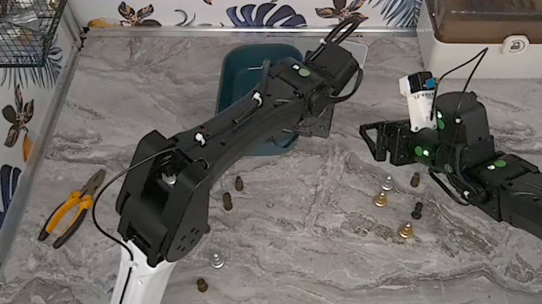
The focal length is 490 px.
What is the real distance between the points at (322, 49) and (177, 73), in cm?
51.5
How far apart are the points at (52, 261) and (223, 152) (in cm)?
53.3
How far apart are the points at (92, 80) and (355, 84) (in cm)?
67.8
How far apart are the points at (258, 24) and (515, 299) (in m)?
0.826
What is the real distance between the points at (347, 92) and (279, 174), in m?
0.297
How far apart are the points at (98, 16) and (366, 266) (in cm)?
88.6
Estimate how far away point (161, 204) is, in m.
0.548
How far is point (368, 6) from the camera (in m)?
1.225
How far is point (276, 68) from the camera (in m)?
0.671
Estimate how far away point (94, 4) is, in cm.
121.9
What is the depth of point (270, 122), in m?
0.618
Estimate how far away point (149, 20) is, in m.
1.279
